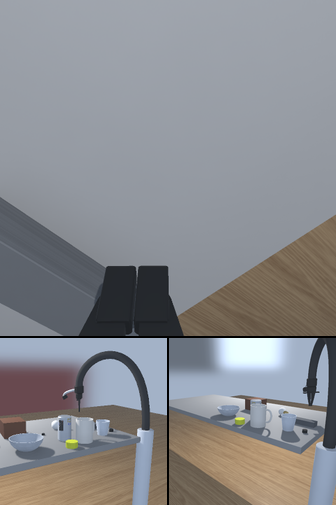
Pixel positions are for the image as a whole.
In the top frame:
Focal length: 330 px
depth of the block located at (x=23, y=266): 7.2 inches
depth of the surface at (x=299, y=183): 7.9 inches
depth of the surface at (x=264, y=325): 62.7 inches
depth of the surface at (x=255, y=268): 54.3 inches
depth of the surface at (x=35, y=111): 6.5 inches
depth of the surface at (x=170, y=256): 8.9 inches
